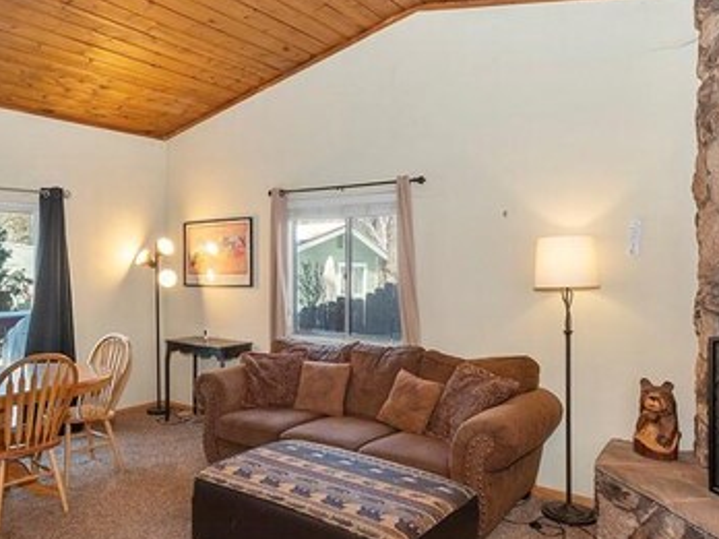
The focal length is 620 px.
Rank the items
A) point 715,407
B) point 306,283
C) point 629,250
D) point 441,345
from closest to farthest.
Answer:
point 715,407, point 629,250, point 441,345, point 306,283

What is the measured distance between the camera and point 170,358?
18.6 ft

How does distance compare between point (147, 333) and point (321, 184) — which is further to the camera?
point (147, 333)

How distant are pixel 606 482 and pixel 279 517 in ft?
5.30

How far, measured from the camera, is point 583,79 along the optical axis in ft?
11.9

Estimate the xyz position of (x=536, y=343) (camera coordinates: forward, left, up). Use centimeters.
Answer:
(381, -107, -46)

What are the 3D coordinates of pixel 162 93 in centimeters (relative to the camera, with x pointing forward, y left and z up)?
(486, 158, 140)

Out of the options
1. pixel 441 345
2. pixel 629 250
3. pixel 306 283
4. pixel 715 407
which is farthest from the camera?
pixel 306 283

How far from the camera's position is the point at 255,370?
410 centimetres

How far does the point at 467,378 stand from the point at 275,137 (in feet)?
8.61

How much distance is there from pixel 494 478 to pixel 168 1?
3212mm

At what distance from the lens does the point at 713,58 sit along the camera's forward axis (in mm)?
3011

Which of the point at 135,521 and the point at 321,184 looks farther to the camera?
the point at 321,184

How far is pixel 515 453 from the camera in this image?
3069 mm

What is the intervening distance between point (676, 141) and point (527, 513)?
2183 millimetres

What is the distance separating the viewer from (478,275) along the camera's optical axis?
4009mm

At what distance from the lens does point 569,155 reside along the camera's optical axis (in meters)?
3.70

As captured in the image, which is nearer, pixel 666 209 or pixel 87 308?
pixel 666 209

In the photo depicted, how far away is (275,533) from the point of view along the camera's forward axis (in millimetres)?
2582

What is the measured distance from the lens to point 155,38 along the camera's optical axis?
4013 mm

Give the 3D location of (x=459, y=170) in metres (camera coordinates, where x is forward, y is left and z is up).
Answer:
(4.08, -0.65, 0.64)

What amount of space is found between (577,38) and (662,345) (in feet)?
5.94

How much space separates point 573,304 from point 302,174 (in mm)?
2295
